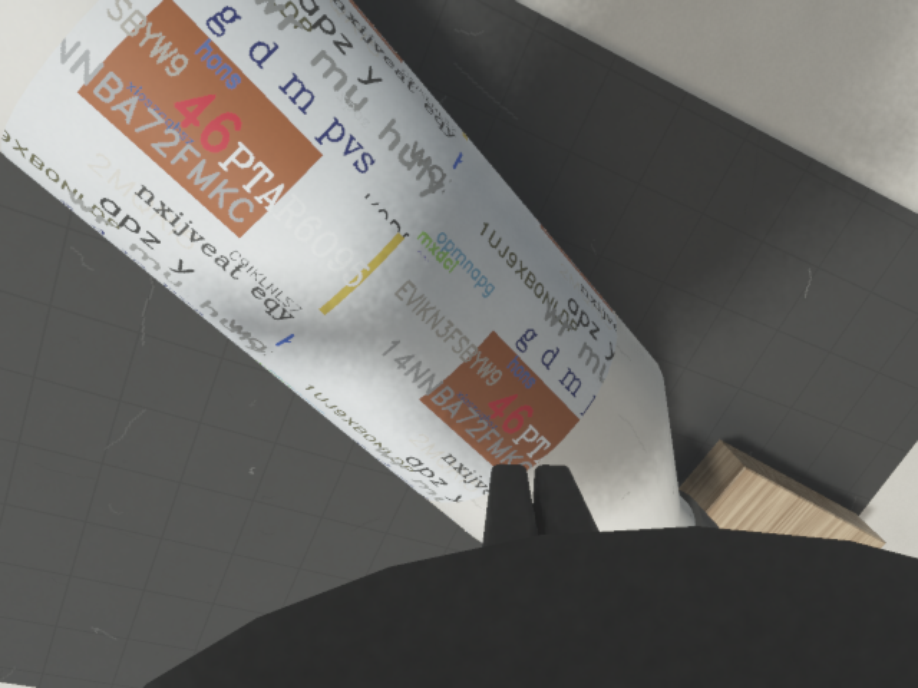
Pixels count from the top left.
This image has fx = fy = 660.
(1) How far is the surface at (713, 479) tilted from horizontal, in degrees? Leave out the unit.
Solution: 90
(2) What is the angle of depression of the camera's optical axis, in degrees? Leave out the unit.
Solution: 64
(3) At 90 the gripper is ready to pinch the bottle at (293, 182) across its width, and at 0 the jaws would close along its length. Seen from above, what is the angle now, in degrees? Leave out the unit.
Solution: 48
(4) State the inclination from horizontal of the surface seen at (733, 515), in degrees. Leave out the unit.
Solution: 0
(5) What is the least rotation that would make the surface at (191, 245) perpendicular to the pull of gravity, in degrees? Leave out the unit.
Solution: 24
